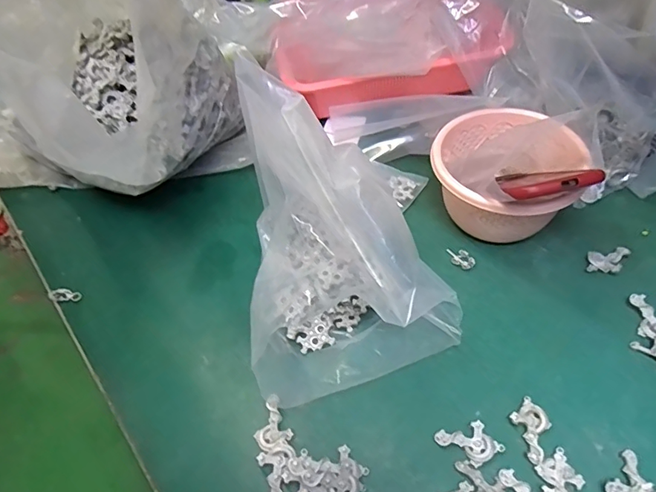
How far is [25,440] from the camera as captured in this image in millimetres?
1195

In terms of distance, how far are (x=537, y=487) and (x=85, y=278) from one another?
48.2cm

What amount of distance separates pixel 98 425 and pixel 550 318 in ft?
3.83

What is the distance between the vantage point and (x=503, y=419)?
0.40m

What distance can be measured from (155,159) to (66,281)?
6.54 inches

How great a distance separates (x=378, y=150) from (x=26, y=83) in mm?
375

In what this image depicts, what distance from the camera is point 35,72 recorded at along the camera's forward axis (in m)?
0.39

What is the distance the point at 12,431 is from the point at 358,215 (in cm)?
124.3

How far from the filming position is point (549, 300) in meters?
0.47

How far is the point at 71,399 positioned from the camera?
1249mm

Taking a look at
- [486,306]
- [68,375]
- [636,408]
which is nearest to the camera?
[636,408]

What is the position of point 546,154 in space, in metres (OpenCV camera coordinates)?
(0.231, -0.097, 0.509)

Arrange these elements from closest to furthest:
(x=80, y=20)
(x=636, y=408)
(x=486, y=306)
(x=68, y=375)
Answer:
(x=636, y=408), (x=486, y=306), (x=80, y=20), (x=68, y=375)

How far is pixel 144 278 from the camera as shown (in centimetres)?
53.1

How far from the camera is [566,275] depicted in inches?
19.11

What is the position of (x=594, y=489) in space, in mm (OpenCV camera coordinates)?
(200, 183, 361)

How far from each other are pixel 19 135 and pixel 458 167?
560 millimetres

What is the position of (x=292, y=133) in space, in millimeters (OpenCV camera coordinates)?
(-38, -118, 507)

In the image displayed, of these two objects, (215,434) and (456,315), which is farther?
(456,315)

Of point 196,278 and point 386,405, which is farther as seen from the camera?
point 196,278

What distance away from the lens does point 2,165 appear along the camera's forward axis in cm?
64.1

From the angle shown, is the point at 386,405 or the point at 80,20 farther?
the point at 80,20

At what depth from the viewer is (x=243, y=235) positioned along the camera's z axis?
0.56 m
